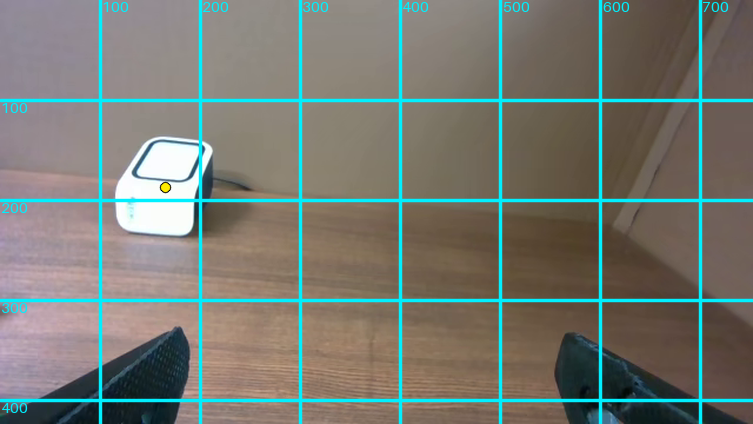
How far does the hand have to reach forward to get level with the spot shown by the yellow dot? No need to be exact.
Around 35 cm to go.
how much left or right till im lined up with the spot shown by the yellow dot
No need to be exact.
That's 25 cm to the left.
